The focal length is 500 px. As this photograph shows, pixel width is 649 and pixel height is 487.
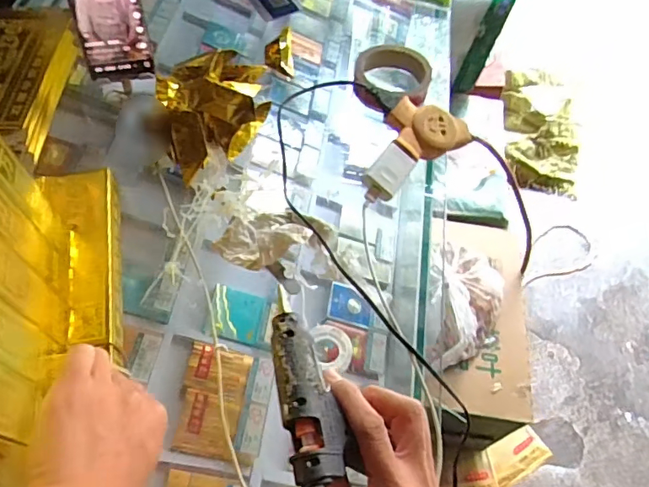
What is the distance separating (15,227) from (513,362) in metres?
0.65

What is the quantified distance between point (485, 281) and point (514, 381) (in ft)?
0.48

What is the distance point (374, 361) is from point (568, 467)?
33.46 inches

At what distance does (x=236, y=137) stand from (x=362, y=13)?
23.37 inches

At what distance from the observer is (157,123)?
564 millimetres

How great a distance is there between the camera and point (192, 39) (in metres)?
0.80

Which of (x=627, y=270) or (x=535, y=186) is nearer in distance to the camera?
(x=627, y=270)

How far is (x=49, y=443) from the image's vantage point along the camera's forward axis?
10.61 inches

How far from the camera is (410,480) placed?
0.31 m

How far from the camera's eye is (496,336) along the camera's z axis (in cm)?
73.1

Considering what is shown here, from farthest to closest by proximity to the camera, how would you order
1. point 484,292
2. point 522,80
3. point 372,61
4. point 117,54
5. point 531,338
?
point 522,80 → point 531,338 → point 484,292 → point 372,61 → point 117,54

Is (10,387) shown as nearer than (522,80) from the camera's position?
Yes

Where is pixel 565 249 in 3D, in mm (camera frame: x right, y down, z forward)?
(708, 19, 1481)

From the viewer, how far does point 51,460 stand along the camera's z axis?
0.870 ft

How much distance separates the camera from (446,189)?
859mm

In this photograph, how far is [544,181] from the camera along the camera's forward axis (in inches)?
62.79

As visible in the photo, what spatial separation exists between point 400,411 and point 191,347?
0.34 m

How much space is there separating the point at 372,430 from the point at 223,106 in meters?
0.41

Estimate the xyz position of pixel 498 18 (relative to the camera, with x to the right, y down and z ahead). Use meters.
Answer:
(0.292, -0.378, 0.842)

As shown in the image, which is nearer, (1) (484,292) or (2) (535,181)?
(1) (484,292)

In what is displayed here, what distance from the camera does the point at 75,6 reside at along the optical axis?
1.789ft

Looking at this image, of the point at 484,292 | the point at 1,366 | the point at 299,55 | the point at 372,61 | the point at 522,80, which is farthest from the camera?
the point at 522,80

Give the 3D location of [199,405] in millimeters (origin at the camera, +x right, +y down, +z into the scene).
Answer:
(-141, 182, 565)
